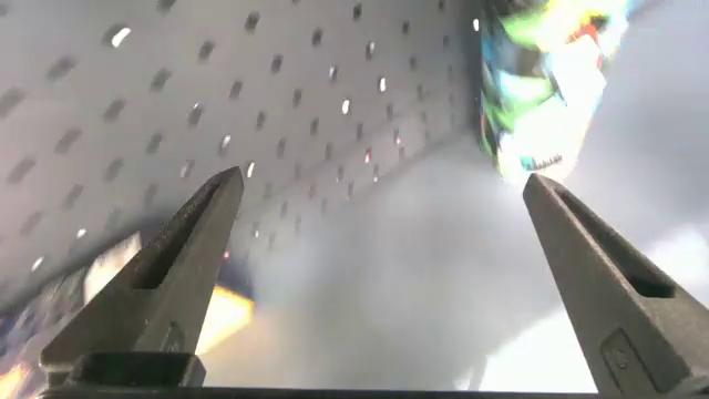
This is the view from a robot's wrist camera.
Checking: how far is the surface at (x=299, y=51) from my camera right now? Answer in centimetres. 18.9
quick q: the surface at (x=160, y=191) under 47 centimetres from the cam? Yes
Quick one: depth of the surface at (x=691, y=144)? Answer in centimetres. 25.5
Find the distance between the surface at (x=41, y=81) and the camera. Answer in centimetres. 14.5
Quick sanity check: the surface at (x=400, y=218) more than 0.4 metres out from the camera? No
